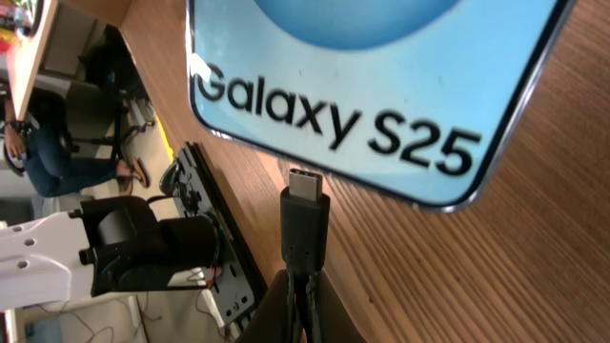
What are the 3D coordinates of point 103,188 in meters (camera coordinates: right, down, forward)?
(-1.495, 0.132, 2.309)

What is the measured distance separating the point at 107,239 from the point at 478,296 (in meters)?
0.310

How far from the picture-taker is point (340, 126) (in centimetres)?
6.1

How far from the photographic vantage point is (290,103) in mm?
64

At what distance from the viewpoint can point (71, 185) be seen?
1949 millimetres

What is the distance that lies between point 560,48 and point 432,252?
0.554 ft

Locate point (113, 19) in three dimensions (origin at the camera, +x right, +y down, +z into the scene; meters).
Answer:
(-0.382, -0.307, 0.621)

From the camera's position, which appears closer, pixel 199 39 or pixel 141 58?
pixel 199 39

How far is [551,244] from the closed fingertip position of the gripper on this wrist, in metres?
0.199

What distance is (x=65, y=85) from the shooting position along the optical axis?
1.952 m

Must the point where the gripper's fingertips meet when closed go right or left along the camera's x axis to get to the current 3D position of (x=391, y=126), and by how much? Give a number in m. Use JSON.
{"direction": "right", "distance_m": 0.017}

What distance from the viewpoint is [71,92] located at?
6.569 ft

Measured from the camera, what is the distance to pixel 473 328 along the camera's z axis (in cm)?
22.9

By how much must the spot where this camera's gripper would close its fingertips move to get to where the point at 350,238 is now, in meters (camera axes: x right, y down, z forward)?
(0.046, 0.030, 0.200)

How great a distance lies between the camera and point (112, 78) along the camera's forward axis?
183.3 centimetres

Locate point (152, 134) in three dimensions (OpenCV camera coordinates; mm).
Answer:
(-1017, -243, 2086)

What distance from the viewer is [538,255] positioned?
207mm

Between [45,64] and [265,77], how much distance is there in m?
2.390

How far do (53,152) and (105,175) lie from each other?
0.326m

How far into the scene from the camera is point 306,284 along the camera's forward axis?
0.283 feet

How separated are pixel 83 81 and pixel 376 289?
2303 mm

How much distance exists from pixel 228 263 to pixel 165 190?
157mm

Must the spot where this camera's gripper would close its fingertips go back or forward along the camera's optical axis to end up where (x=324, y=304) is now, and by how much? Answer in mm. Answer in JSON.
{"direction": "back", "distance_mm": 26}

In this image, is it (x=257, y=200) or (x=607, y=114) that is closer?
(x=607, y=114)

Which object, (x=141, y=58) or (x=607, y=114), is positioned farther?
(x=141, y=58)

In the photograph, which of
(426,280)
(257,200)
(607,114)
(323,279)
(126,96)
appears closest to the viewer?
(323,279)

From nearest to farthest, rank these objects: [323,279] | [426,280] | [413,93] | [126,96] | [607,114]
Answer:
1. [413,93]
2. [323,279]
3. [607,114]
4. [426,280]
5. [126,96]
